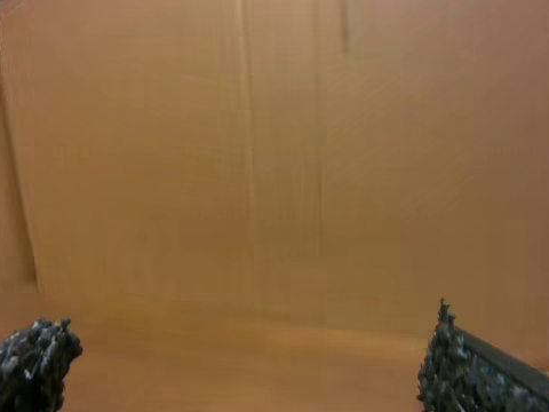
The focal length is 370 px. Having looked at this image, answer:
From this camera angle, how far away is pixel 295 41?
2.151 ft

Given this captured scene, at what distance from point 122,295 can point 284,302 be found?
43.3 cm

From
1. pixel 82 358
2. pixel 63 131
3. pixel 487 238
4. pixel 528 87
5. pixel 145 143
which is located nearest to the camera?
pixel 528 87

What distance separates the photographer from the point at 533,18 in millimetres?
545

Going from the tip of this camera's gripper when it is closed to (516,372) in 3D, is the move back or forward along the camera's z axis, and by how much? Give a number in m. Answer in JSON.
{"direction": "back", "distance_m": 0.025}

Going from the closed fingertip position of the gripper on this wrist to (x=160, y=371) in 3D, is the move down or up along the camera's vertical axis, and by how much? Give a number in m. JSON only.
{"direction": "down", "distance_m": 0.249}

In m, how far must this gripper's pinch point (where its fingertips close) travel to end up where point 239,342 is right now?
0.647

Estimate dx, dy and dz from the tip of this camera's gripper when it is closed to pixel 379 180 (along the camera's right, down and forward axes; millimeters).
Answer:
(187, -79, 562)

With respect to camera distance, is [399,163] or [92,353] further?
[92,353]

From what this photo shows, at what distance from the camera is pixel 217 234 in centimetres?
78.7

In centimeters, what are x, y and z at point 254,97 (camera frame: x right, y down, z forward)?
(-3.9, -20.5, 70.1)

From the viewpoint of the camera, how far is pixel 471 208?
619mm

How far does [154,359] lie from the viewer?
25.86 inches

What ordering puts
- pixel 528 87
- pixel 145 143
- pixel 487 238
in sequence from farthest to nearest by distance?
1. pixel 145 143
2. pixel 487 238
3. pixel 528 87

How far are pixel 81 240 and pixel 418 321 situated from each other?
80.5 centimetres

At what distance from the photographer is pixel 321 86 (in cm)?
65.7

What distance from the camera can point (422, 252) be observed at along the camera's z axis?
656 mm

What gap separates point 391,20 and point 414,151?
21.4 cm

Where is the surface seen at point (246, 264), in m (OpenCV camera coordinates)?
(-0.060, 0.123, 0.779)

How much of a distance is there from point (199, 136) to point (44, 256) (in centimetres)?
61.7

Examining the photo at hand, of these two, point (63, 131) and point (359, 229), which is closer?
point (359, 229)

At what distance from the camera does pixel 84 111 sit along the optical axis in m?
0.845

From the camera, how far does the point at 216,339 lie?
0.715 m

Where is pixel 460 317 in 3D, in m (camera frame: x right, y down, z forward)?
(0.318, 0.192, 0.657)

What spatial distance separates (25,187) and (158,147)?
1.532 ft

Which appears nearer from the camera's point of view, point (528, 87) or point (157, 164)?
point (528, 87)

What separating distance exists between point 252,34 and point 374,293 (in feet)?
1.731
